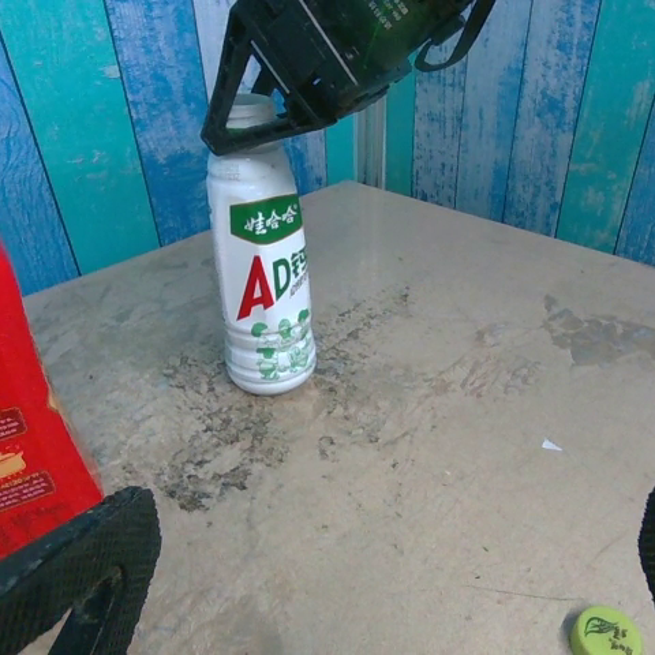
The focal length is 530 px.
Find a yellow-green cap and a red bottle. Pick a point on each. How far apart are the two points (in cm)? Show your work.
Yellow-green cap: pixel (605, 633), depth ≈ 24.4 cm
Red bottle: pixel (4, 437), depth ≈ 22.4 cm
Difference in the image plane ≈ 28.0 cm
Depth difference = 24.4 - 22.4 = 2.0 cm
Total distance = √(difference in the image plane² + depth difference²) = √(28.0² + 2.0²) = 28.1 cm
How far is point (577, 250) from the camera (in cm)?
63.6
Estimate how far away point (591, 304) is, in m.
0.525
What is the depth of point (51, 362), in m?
0.415
